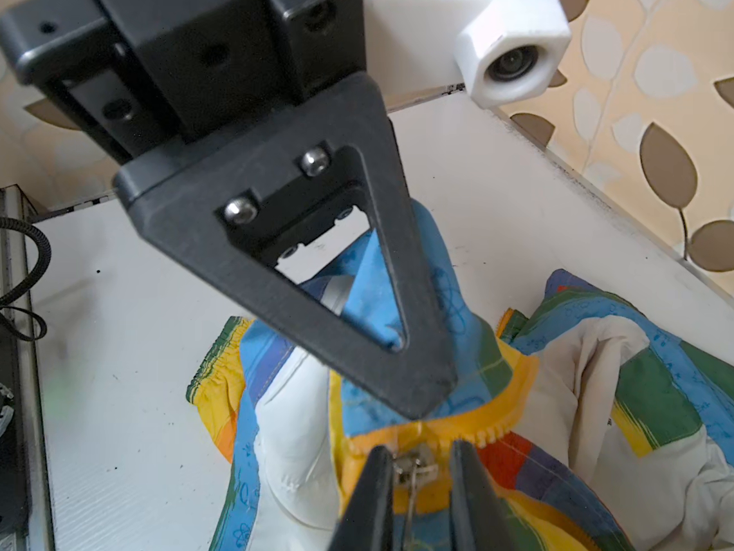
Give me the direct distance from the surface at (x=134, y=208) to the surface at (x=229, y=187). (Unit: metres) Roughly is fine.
approximately 0.02 metres
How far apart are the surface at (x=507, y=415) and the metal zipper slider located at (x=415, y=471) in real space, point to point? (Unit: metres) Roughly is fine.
approximately 0.04 metres
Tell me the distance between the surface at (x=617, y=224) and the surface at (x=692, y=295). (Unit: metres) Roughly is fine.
approximately 0.13 metres
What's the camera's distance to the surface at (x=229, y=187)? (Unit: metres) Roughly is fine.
approximately 0.12 metres
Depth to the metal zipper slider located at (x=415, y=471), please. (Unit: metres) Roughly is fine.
approximately 0.10 metres
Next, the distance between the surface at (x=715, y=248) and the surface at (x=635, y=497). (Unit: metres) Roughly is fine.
approximately 0.35 metres
